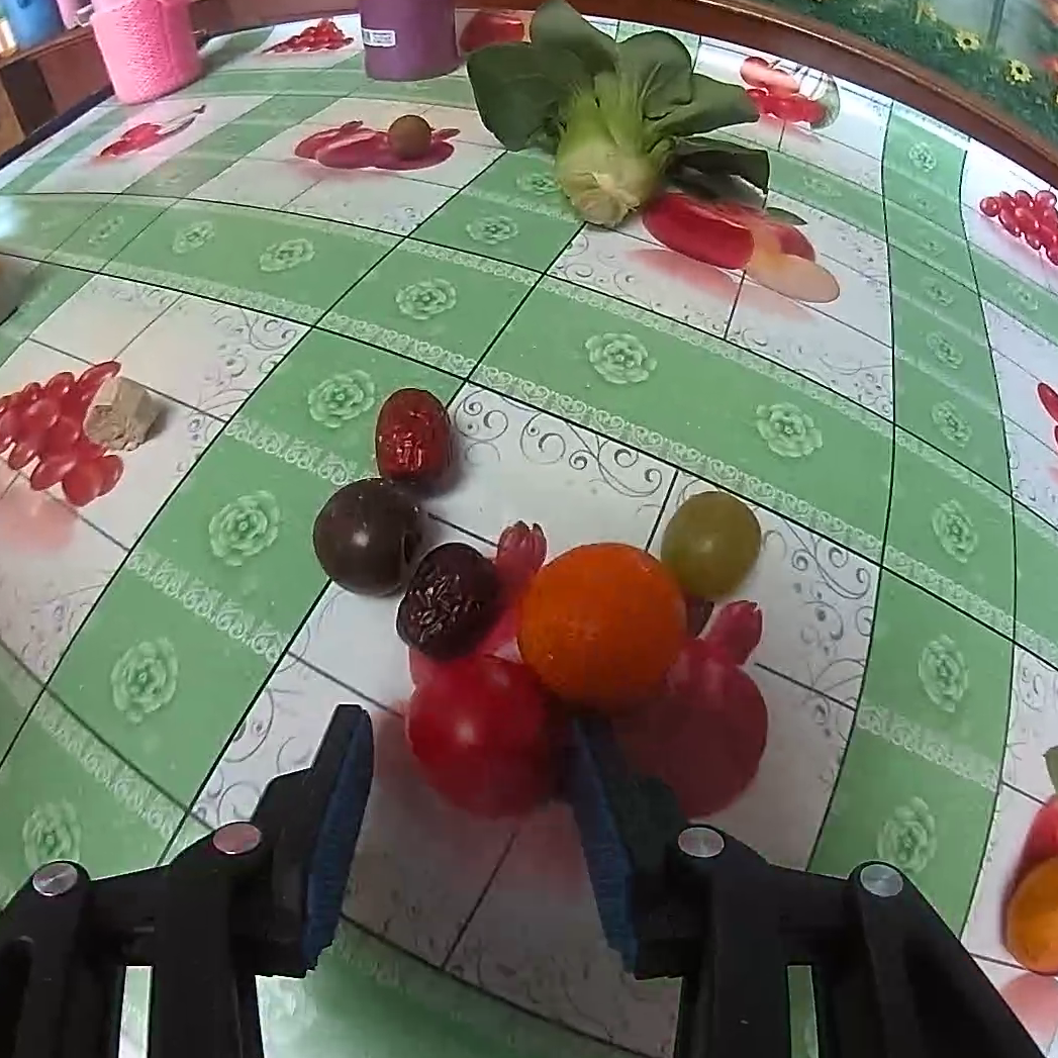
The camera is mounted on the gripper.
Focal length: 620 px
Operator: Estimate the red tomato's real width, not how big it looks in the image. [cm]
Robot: 2.7 cm
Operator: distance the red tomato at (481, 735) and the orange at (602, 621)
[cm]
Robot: 3.1 cm
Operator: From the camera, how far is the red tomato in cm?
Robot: 11.1 cm
